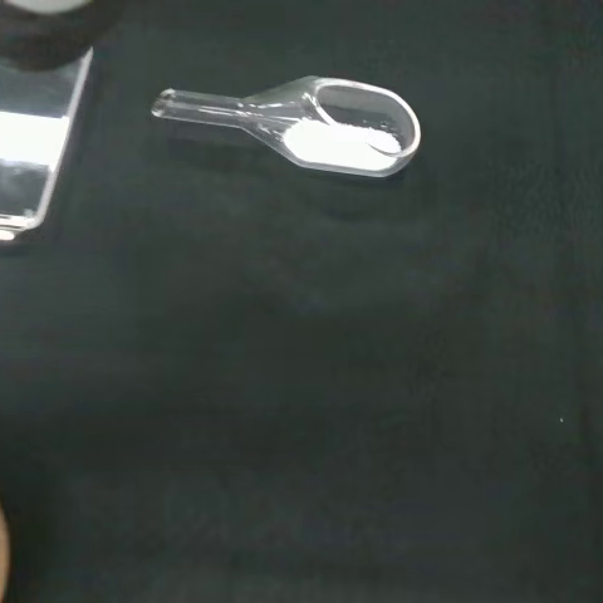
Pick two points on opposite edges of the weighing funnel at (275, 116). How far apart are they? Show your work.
Real size ≈ 11.2 cm
Opposite edges: (156, 100), (420, 137)
Size in the image = √((420 - 156)² + (137 - 100)²) = 267 px
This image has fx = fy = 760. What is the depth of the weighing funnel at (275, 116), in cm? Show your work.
Distance from the camera = focal length × real size / size in the image = 760 × 11.2 / 267 = 31.9 cm
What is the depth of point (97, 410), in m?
0.265
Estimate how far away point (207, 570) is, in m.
0.245
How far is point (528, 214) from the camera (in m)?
0.309
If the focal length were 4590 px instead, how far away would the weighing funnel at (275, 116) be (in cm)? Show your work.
Distance from the camera = focal length × real size / size in the image = 4590 × 11.2 / 267 = 192.5 cm
